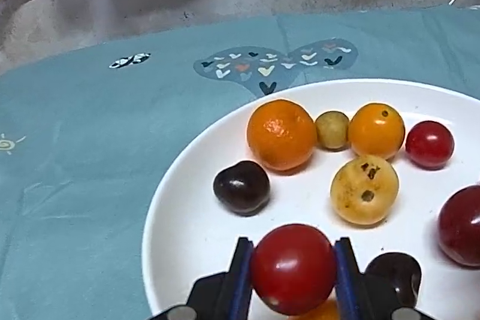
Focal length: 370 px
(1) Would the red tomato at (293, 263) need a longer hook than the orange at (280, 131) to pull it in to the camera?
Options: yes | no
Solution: no
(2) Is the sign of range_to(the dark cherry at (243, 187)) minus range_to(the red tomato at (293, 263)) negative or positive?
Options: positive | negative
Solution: positive
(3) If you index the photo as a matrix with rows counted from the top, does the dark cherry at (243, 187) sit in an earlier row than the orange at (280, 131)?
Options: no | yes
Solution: no
